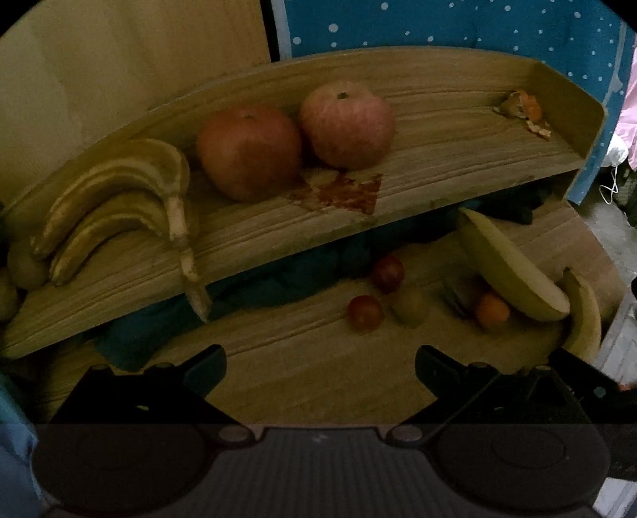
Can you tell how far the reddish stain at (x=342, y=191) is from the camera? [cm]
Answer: 19.4 centimeters
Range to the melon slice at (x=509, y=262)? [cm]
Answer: 17.0 centimeters
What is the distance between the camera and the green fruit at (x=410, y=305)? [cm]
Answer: 20.1 centimeters
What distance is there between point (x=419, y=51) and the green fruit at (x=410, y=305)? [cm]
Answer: 21.1 centimeters
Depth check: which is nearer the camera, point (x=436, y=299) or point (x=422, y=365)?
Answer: Point (x=422, y=365)
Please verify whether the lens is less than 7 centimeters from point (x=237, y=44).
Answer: No
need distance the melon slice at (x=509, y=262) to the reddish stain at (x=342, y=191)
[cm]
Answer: 12.5 centimeters
